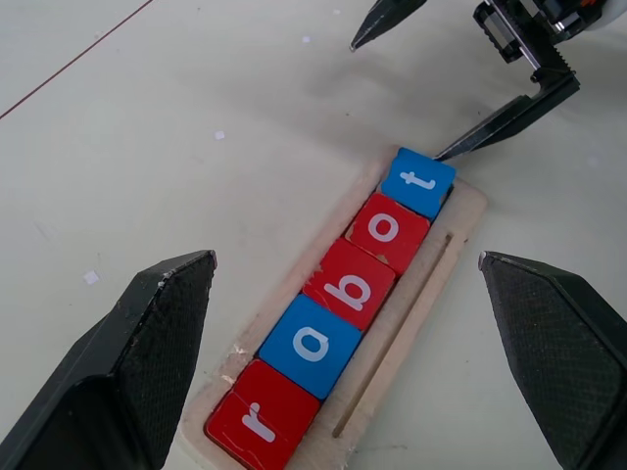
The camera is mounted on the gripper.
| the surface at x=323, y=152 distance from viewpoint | 19.6 cm |
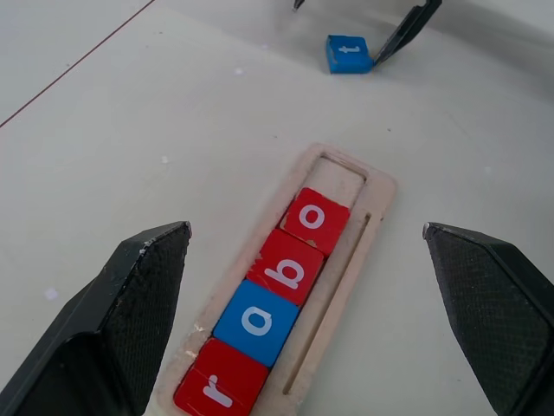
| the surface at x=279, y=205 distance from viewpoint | 19.1 cm |
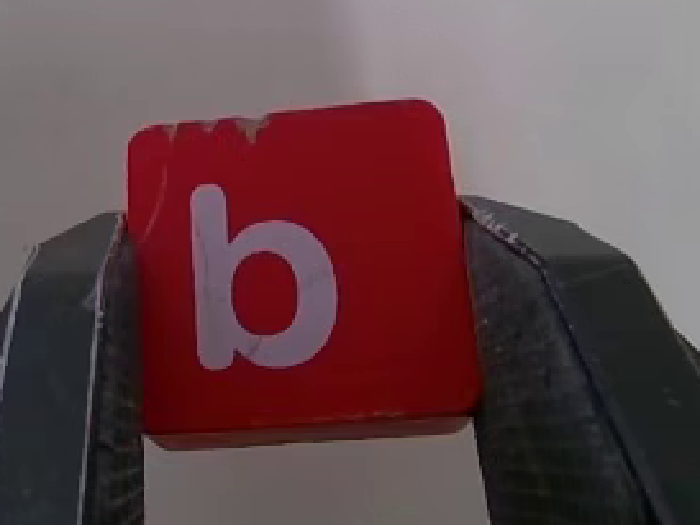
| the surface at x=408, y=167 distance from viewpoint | 10.2 cm |
